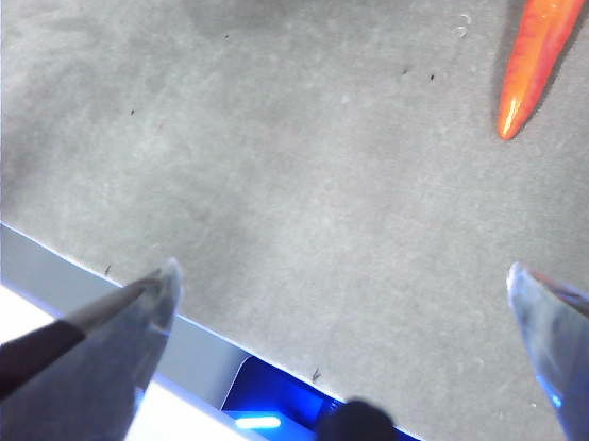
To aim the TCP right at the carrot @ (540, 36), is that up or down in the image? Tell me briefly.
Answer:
In the picture, up.
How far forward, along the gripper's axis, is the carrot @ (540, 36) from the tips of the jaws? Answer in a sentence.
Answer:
The carrot @ (540, 36) is 24.1 cm ahead.
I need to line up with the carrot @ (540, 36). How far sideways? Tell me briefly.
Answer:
Best guess: 13.7 cm right.
